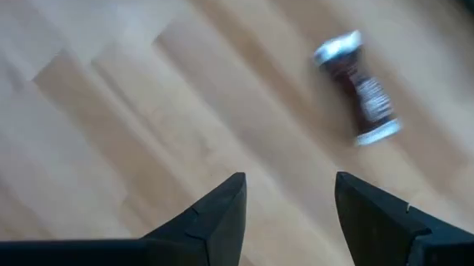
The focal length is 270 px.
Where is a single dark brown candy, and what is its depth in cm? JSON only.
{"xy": [357, 87], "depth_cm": 19.7}
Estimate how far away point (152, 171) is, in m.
0.216
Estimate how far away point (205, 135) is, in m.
0.212
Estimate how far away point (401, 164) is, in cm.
21.0
